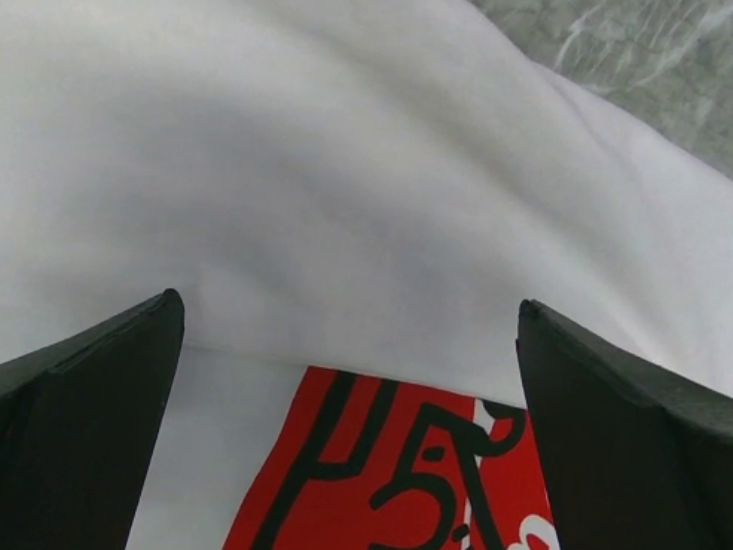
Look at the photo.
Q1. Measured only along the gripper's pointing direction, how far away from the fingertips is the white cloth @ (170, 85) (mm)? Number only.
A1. 52

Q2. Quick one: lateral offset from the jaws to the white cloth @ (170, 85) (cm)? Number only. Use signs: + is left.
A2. +5.0

